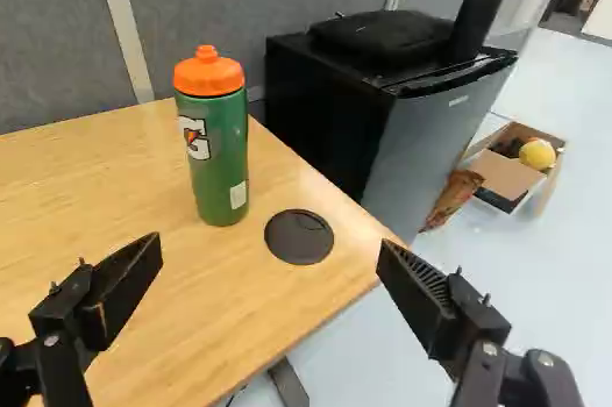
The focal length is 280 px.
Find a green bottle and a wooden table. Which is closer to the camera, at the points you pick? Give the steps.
Green bottle: at (220, 154), depth ≈ 29.7 cm
Wooden table: at (38, 192), depth ≈ 41.4 cm
Compare the depths: 29.7 < 41.4
Closer to the camera: green bottle
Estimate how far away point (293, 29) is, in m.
0.791
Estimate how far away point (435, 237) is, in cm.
129.0
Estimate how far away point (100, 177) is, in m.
0.445
